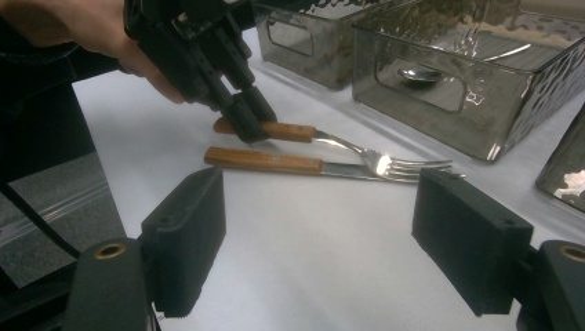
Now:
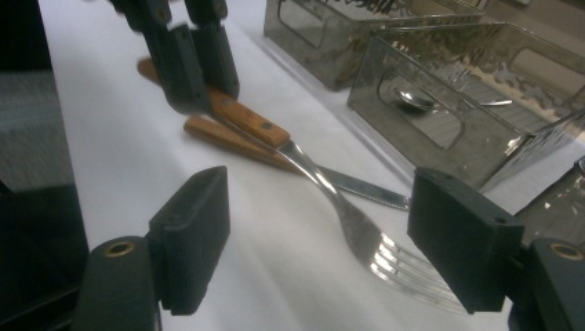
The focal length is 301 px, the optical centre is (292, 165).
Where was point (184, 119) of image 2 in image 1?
[204, 153]
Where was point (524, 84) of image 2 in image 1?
[540, 22]
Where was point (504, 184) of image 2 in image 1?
[538, 130]
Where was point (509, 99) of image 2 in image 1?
[528, 43]
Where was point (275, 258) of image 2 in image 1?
[308, 257]
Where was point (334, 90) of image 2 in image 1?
[338, 89]
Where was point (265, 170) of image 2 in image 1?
[285, 180]
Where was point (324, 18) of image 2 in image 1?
[309, 27]
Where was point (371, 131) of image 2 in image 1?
[383, 117]
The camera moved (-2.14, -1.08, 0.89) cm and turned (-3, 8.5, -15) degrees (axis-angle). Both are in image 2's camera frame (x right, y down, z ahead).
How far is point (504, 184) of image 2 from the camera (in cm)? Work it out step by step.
In image 1: (538, 130)
Lens distortion: small
With the camera's turn undone = (538, 130) rotated by (3, -8.5, 15) degrees = (474, 172)
Shift in x = 474 - 504 = -30 px
Pixels from centre = 474 - 292 = 182 px
Depth = (focal length × move right - pixels from centre × move ahead) / shift = (301 × (-2.14) - 182 × 0.89) / (-30) = (-644.14 - 161.98) / (-30) = -806.12 / (-30) = 26.9 cm
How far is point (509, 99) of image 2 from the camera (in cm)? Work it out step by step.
In image 1: (528, 43)
Lens distortion: small
With the camera's turn undone = (528, 43) rotated by (3, -8.5, 15) degrees = (489, 93)
Shift in x = 489 - 509 = -20 px
Pixels from centre = 489 - 292 = 197 px
Depth = (focal length × move right - pixels from centre × move ahead) / shift = (301 × (-2.14) - 197 × 0.89) / (-20) = (-644.14 - 175.33) / (-20) = -819.47 / (-20) = 41.0 cm
